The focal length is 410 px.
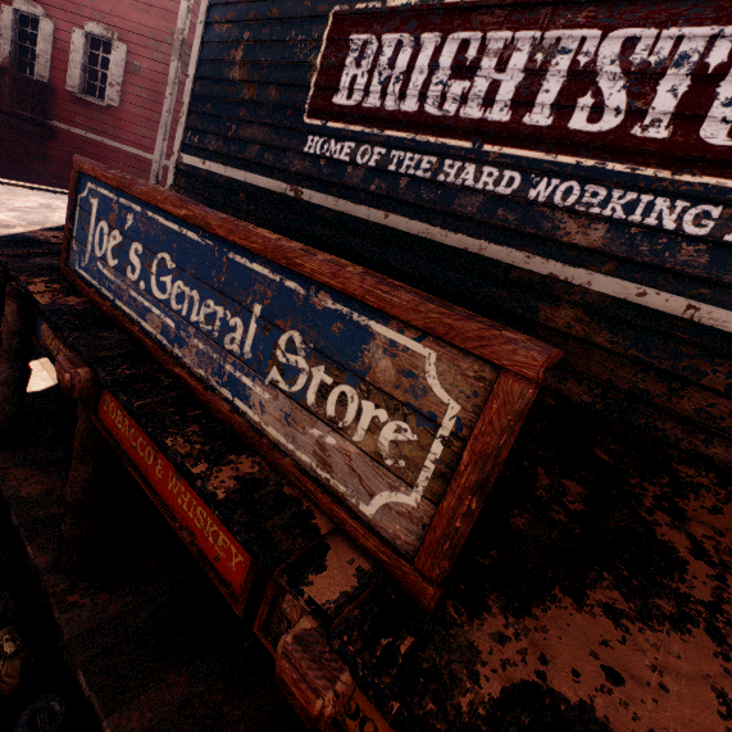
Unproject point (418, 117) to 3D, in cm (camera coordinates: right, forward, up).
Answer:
(45, 350, 213)

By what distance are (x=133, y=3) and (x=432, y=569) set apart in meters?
13.5

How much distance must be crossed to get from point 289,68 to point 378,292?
437cm

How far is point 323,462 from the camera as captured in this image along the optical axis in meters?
1.58

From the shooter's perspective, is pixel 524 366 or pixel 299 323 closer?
pixel 524 366

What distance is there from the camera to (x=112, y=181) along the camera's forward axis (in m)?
2.56

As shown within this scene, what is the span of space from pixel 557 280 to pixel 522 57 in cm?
166

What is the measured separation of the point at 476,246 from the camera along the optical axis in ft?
10.6

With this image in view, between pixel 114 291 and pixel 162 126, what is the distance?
9751 millimetres

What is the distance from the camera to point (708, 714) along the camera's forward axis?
1.19 metres

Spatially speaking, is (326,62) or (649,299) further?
(326,62)

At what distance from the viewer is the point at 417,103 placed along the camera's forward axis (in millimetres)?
3517

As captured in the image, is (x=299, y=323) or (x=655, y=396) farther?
(x=655, y=396)

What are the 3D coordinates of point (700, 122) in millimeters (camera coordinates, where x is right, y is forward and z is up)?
(1960, 2433, 1429)

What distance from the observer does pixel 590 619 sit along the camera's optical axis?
54.6 inches

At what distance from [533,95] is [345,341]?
2.68m

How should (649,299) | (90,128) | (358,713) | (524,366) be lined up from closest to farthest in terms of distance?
(524,366) < (358,713) < (649,299) < (90,128)

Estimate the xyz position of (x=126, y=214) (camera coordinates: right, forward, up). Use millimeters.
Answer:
(-1490, 2506, 939)

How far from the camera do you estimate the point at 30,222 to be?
4203mm

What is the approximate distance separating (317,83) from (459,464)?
4.41 m

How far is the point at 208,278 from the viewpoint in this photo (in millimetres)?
2001

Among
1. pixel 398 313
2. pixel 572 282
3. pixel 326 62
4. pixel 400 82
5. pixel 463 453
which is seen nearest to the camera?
pixel 463 453

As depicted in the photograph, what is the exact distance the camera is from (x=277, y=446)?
5.66 ft
